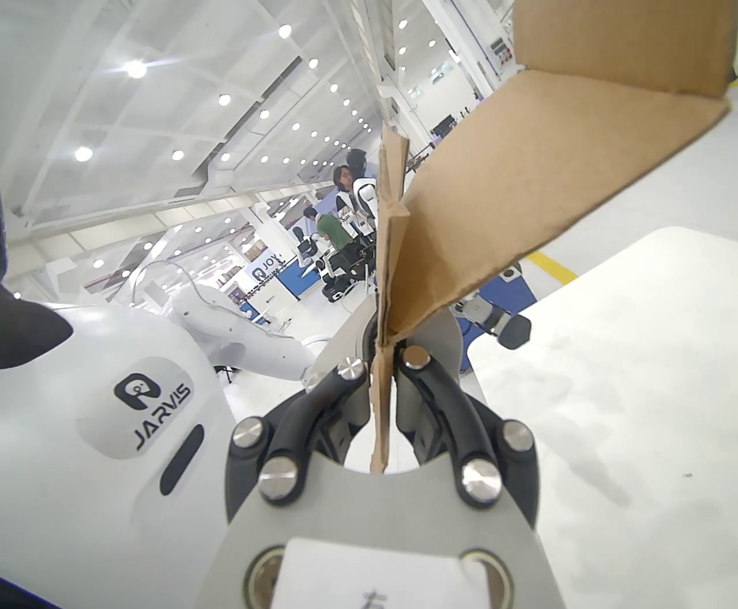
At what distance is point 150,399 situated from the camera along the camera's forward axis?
223mm

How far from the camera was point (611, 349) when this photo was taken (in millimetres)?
517

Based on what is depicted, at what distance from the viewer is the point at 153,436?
0.694 feet

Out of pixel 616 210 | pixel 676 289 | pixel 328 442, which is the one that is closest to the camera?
pixel 328 442

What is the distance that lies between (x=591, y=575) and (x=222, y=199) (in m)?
7.071

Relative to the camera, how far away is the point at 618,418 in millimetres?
423

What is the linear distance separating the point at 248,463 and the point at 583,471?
0.522 m

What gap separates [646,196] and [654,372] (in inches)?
87.35

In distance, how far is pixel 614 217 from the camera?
2.002 metres

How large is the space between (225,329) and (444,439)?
1.544 ft

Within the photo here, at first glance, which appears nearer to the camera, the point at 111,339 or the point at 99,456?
the point at 99,456

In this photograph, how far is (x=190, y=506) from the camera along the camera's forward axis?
0.753 feet

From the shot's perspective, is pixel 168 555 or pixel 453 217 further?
pixel 168 555

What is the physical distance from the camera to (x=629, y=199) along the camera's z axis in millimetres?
2026

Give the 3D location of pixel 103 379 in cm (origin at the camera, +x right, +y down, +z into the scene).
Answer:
(-22.7, 7.1, 20.5)

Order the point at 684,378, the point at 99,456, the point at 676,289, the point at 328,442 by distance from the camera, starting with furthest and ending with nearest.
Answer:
the point at 676,289 → the point at 684,378 → the point at 99,456 → the point at 328,442

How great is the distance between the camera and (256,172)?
6.238 m

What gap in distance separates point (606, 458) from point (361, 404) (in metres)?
0.499

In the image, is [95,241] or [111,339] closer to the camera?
[111,339]

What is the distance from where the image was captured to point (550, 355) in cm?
59.5

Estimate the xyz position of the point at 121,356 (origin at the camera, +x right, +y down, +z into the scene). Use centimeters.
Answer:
(-23.6, 5.8, 23.3)

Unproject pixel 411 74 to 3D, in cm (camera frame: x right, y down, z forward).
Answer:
(68.9, -496.6, 615.4)

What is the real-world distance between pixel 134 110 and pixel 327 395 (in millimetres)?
4816
